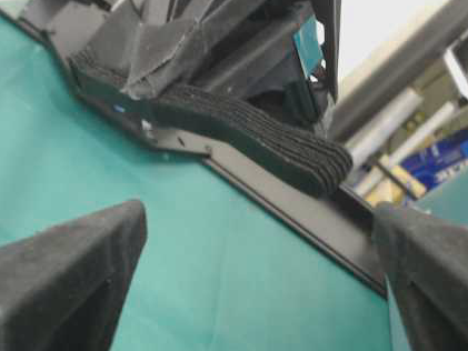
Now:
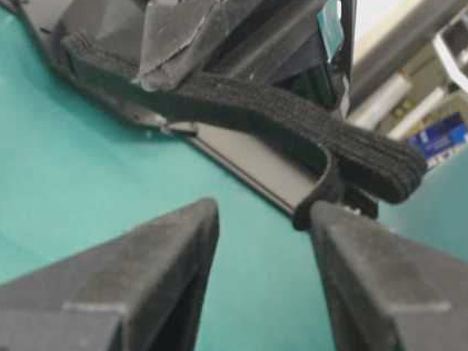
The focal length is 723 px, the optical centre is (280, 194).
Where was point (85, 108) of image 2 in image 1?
[107, 132]
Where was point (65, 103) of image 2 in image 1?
[88, 128]
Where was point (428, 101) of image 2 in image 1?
[439, 115]
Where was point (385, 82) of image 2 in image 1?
[397, 96]
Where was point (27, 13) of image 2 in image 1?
[54, 44]
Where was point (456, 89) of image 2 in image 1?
[466, 103]
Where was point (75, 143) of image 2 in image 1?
[98, 166]
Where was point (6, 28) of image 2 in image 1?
[35, 58]
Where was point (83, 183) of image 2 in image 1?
[106, 204]
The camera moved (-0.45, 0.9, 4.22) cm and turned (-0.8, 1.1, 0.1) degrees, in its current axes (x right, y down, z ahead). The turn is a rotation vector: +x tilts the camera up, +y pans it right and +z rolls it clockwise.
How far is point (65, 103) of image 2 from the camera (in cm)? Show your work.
In image 1: (88, 128)
Lens distortion: small
Without the rotation = (88, 128) rotated by (0.8, -1.1, -0.1) degrees = (73, 118)
Shift in y = 118 − 103 = 15 px
Pixels from centre = 118 − 194 = -76 px
Depth = (focal length × move down − pixels from centre × move ahead) / shift = (723 × 0.9 − (-76) × 4.22) / 15 = (650.7 − (-320.72)) / 15 = 971.42 / 15 = 64.8 cm
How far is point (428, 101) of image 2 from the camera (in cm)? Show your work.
In image 1: (439, 115)
Lens distortion: small
Without the rotation = (439, 115) rotated by (0.8, -1.1, -0.1) degrees = (425, 105)
Shift in y = 105 − 101 = 4 px, too small to triangulate
Estimated depth ≈ 242.3 cm
